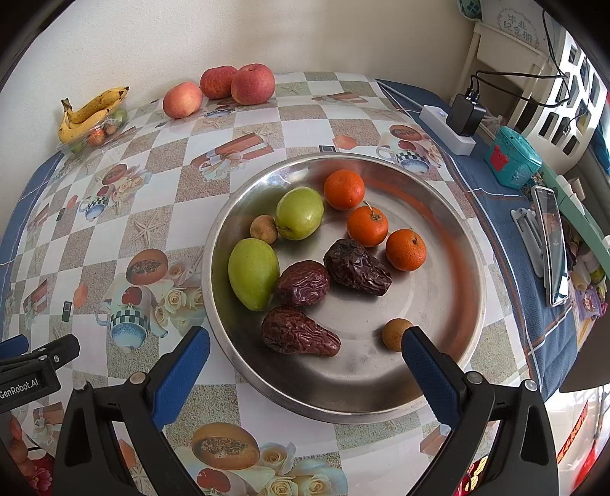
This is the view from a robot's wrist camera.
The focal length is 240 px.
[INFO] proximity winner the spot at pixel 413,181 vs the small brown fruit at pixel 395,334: the small brown fruit at pixel 395,334
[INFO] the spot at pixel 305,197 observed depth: 7.3 inches
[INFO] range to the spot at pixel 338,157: 8.4 inches
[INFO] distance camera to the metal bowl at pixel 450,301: 6.9 inches
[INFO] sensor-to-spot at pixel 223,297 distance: 6.2 inches
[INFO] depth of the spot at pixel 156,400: 2.1 inches
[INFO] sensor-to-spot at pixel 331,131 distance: 10.8 inches
